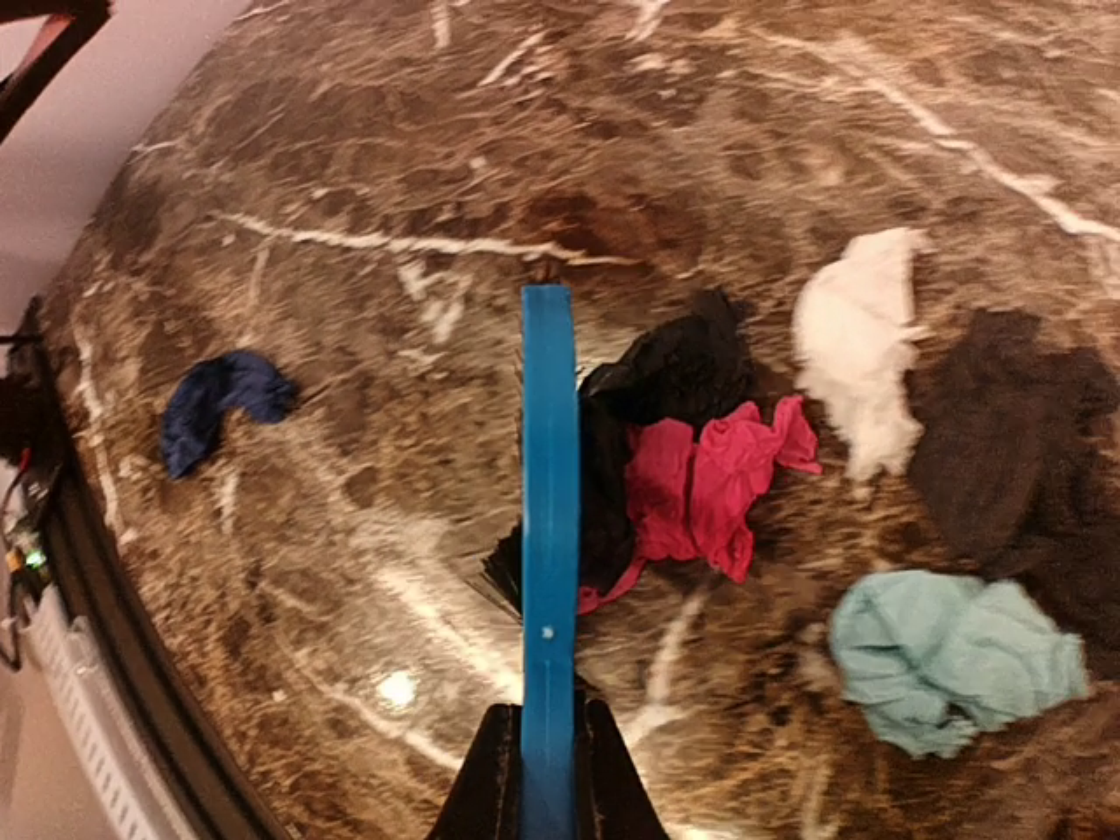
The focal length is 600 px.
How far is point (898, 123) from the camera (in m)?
0.16
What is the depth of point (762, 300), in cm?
16.7
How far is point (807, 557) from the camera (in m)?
0.14
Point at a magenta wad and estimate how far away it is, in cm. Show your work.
Location: (718, 492)
Edges: (677, 421), (705, 560)
Size in pixels = sqrt((705 - 677)^2 + (560 - 421)^2) = 142 px
Actual size: about 3.6 cm
Depth = focal length * actual size / size in pixels = 600 * 3.6 / 142 = 15.2 cm
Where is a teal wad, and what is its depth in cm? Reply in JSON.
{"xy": [954, 657], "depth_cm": 10.8}
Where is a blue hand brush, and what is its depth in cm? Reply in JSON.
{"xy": [546, 527], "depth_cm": 8.2}
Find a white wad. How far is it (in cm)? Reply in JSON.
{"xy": [858, 342], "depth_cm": 13.4}
